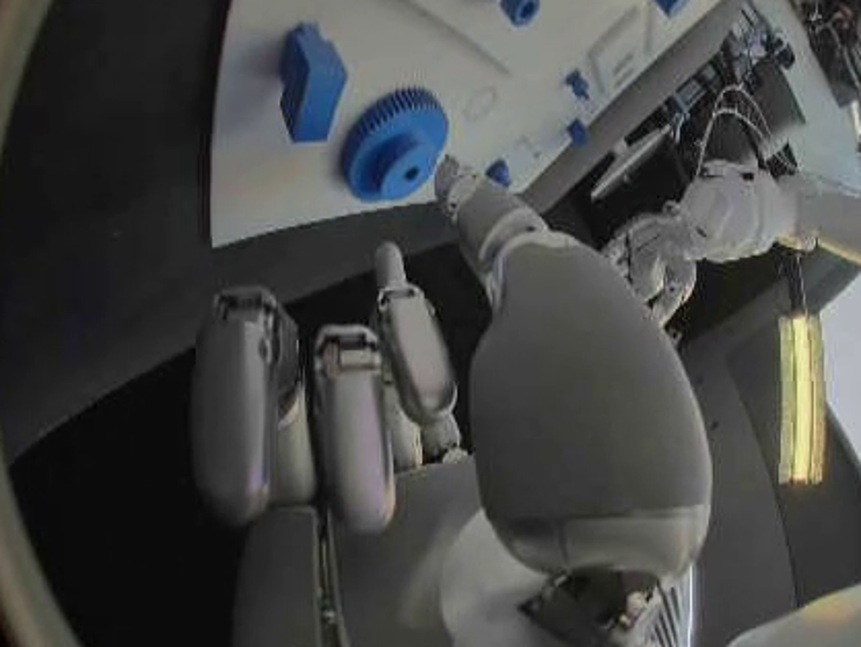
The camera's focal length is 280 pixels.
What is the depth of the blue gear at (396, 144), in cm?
12.4
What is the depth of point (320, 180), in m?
0.126
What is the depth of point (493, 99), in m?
0.165
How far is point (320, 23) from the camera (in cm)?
6.6
